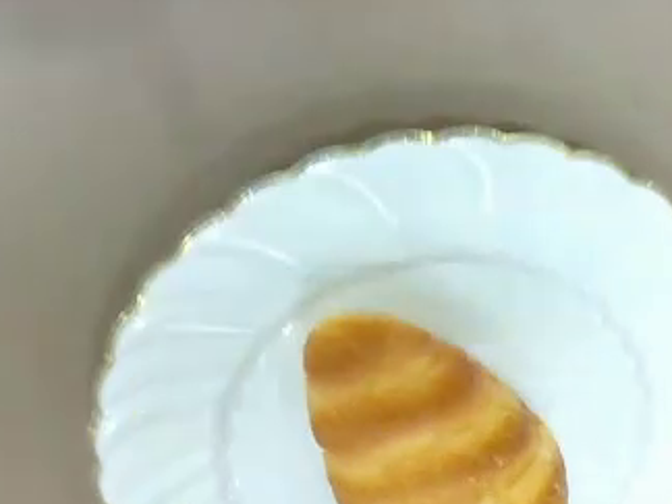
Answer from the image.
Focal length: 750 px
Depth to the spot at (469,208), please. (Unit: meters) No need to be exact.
about 0.20 m

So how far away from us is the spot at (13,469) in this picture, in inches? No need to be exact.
about 10 in

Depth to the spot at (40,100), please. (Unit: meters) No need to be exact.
about 0.20 m

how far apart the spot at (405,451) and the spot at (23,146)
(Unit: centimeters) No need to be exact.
about 14 cm

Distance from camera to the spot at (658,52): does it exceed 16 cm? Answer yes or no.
yes

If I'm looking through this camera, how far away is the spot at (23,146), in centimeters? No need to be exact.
about 21 cm

